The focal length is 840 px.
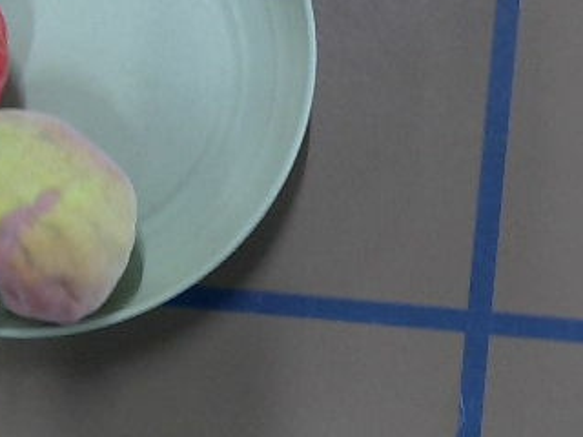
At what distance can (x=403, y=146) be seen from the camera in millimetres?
366

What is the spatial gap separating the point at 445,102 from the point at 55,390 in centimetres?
21.0

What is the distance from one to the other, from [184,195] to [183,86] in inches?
1.87

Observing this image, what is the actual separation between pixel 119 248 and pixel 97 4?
12.1cm

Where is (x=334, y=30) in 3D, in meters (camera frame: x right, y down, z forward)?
(0.019, -0.082, 0.371)

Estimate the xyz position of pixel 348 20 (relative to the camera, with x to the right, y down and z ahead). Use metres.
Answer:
(0.025, -0.086, 0.371)

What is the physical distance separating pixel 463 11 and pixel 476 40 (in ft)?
0.046

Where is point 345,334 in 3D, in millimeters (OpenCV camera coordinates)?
(23, 50, 360)

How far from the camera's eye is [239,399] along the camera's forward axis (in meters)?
0.358

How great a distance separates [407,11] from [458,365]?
0.506 feet

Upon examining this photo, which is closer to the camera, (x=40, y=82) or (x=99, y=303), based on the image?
(x=99, y=303)

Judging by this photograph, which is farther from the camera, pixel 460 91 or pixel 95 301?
pixel 460 91

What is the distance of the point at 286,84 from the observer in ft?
1.136

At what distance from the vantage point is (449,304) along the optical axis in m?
0.360

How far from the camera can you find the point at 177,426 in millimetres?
357

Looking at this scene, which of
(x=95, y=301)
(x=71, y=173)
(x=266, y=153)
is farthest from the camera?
(x=266, y=153)

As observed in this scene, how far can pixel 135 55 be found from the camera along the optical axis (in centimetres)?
36.4

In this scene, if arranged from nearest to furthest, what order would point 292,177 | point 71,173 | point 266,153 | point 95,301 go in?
point 71,173 < point 95,301 < point 266,153 < point 292,177

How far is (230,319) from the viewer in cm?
36.1

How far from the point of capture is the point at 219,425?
357 mm

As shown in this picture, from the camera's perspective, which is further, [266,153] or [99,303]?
[266,153]

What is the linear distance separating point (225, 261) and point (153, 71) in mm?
87

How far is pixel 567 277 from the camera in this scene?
361mm
